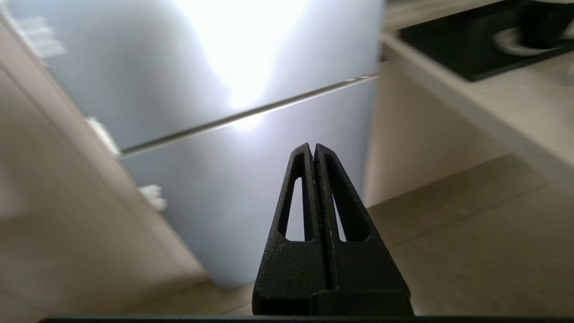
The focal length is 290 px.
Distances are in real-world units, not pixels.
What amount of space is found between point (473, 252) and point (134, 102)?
50.82 inches

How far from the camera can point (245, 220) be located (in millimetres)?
893

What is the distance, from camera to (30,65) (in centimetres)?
52.5

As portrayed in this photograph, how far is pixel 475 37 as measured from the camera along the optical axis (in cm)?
64.3

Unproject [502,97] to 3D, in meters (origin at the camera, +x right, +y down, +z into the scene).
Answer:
(0.370, -0.107, 0.502)

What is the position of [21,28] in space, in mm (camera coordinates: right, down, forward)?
(-392, -192, 430)

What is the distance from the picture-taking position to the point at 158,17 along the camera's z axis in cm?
47.3

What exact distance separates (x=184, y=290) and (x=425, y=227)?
41.78 inches

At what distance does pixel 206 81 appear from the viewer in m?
0.57

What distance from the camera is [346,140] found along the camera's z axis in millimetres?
815

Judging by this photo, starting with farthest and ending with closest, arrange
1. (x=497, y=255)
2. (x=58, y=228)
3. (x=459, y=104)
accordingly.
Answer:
1. (x=497, y=255)
2. (x=58, y=228)
3. (x=459, y=104)

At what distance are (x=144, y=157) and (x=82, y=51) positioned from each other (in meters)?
0.24

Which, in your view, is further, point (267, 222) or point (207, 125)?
point (267, 222)

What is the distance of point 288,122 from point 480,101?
0.39 m

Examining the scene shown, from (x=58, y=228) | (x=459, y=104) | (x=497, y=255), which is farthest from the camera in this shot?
(x=497, y=255)

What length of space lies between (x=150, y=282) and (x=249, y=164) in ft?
2.38

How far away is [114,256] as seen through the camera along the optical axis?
940mm

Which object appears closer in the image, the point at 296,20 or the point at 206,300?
the point at 296,20

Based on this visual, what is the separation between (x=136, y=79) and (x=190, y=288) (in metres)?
0.98

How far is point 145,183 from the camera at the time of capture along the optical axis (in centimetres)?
68.1

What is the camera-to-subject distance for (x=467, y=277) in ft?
3.61

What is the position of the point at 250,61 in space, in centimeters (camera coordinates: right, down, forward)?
(-7.6, -19.3, 57.3)
